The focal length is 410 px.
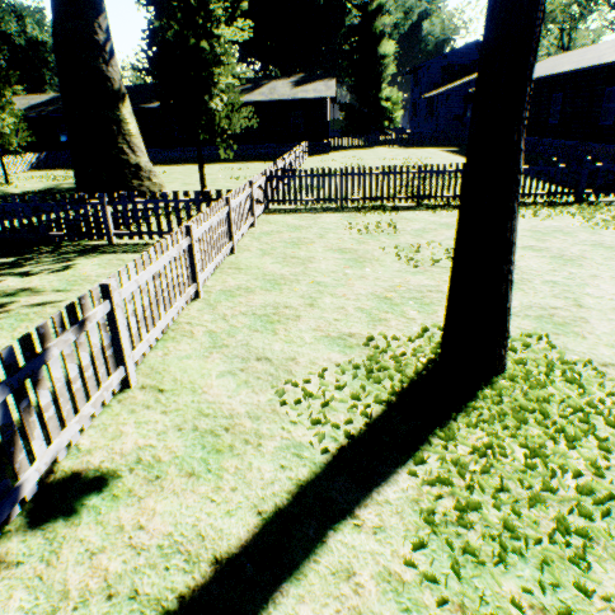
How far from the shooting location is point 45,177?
2569cm

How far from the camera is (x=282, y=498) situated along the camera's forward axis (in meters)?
3.35

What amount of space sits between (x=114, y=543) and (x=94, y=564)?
169mm

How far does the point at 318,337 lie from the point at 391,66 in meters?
41.1

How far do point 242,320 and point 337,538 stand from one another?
3604 millimetres

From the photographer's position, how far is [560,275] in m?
7.38

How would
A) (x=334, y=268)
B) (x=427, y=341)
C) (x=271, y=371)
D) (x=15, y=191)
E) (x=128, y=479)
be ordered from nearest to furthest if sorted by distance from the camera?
(x=128, y=479) → (x=271, y=371) → (x=427, y=341) → (x=334, y=268) → (x=15, y=191)

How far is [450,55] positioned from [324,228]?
146 feet

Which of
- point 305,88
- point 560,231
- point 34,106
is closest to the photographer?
point 560,231

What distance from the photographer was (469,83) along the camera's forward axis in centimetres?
3629

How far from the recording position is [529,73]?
343cm

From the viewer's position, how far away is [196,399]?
14.7 ft

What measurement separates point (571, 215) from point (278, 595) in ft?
39.4

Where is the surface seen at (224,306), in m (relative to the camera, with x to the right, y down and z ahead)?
(-1.37, -0.04, 6.60)

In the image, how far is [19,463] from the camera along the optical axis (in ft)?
10.4

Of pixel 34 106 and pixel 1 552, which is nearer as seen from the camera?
pixel 1 552

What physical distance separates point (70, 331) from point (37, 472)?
1143 mm

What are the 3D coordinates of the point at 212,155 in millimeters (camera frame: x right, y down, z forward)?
(-8283, -13273, 33905)

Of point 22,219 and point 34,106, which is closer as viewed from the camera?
point 22,219

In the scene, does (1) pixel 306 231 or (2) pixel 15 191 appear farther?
(2) pixel 15 191

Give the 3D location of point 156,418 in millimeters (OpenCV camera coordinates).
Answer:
(-1548, 1113, 4214)

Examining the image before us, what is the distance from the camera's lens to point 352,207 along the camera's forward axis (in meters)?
13.3

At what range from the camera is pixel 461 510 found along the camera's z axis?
127 inches
